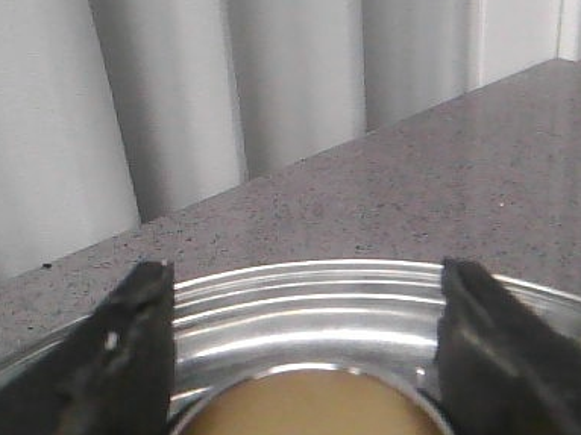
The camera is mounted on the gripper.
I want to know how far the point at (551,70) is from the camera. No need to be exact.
74 centimetres.
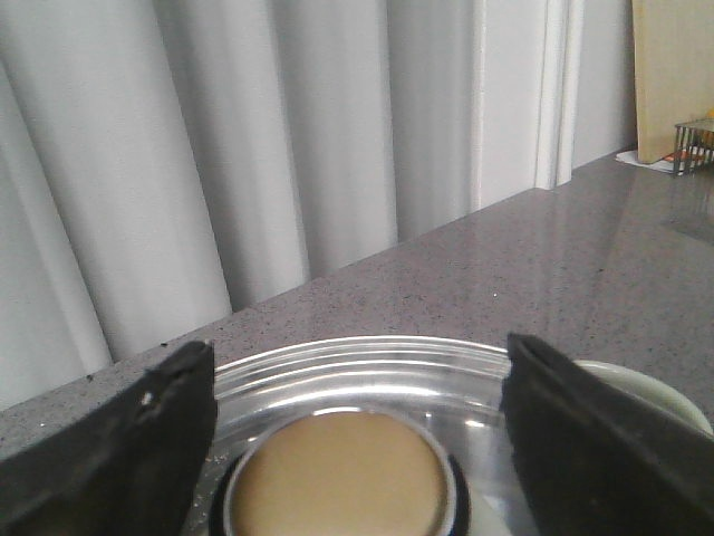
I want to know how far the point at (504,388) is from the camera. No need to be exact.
11 centimetres.
